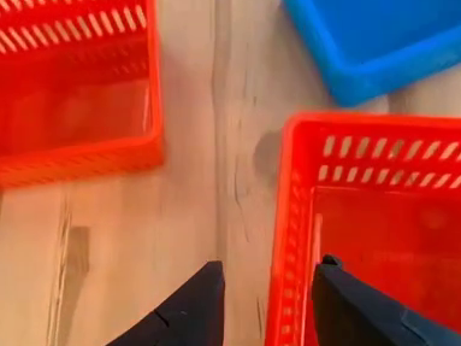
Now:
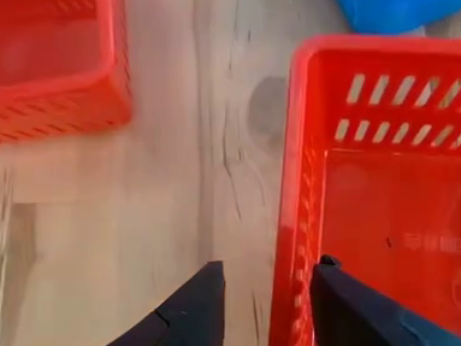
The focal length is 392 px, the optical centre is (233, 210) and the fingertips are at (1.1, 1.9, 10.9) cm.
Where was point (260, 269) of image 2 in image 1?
[262, 278]
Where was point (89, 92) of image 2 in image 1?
[140, 145]
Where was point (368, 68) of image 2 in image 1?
[343, 132]
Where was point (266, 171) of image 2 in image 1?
[267, 202]
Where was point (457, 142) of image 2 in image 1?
[413, 182]
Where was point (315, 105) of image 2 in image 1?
[300, 157]
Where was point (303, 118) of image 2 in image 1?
[291, 167]
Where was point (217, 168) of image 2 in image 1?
[229, 200]
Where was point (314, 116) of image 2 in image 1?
[300, 164]
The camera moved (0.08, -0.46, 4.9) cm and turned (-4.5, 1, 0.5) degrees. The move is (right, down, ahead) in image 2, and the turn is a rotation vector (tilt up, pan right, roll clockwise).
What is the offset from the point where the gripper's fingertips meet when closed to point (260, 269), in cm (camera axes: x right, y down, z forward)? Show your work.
In image 1: (262, 278)
Lens distortion: small
With the camera's turn undone = (262, 278) rotated by (4.5, -1, -0.5) degrees = (255, 246)
Disparity in y = 246 - 269 = -23 px
Pixels from centre = 246 - 210 = 36 px
Depth = (focal length × move down - pixels from centre × move ahead) / disparity = (392 × (-0.46) - 36 × 4.9) / (-23) = (-180.32 - 176.4) / (-23) = -356.72 / (-23) = 15.5 cm
Right of the camera = (x - centre x) × depth / focal length = (260 - 233) × 15.5 / 392 = 1.1 cm
Down from the camera = (y - centre y) × depth / focal length = (269 - 210) × 15.5 / 392 = 2.3 cm
From the fingertips = (right, down, depth) - fingertips = (1.1, 2.3, 15.5) - (1.1, 1.9, 10.9) = (0.0, 0.4, 4.6) cm
Between the fingers? no
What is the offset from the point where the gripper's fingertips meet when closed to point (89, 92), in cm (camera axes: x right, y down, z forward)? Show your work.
In image 1: (140, 145)
Lens distortion: small
With the camera's turn undone = (140, 145) rotated by (4.5, -1, -0.5) degrees = (130, 113)
Disparity in x = 130 - 89 = 41 px
Pixels from centre = 130 - 233 = -103 px
Depth = (focal length × move right - pixels from centre × move ahead) / disparity = (392 × 0.08 - (-103) × 4.9) / 41 = (31.36 - (-504.7)) / 41 = 536.06 / 41 = 13.1 cm
Right of the camera = (x - centre x) × depth / focal length = (89 - 233) × 13.1 / 392 = -4.8 cm
Down from the camera = (y - centre y) × depth / focal length = (92 - 210) × 13.1 / 392 = -3.9 cm
From the fingertips = (right, down, depth) - fingertips = (-4.8, -3.9, 13.1) - (1.1, 1.9, 10.9) = (-5.9, -5.8, 2.2) cm
Between the fingers? no
